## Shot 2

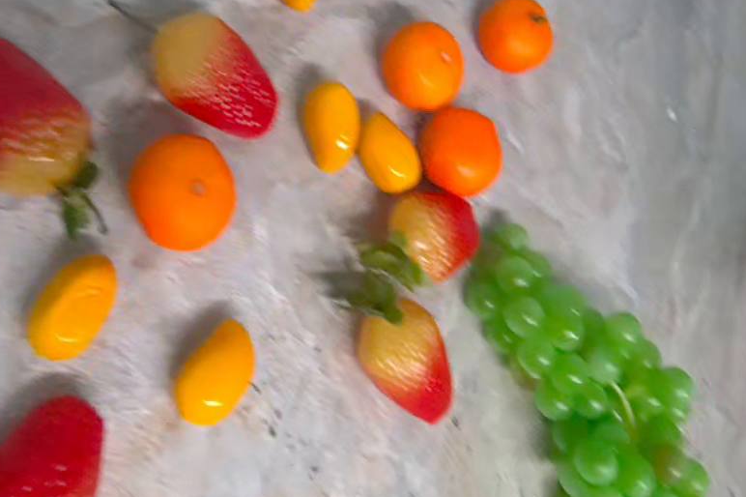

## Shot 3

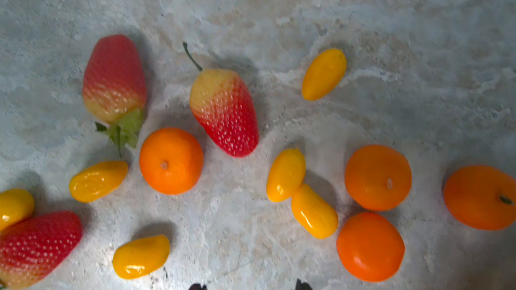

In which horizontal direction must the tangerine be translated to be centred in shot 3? right
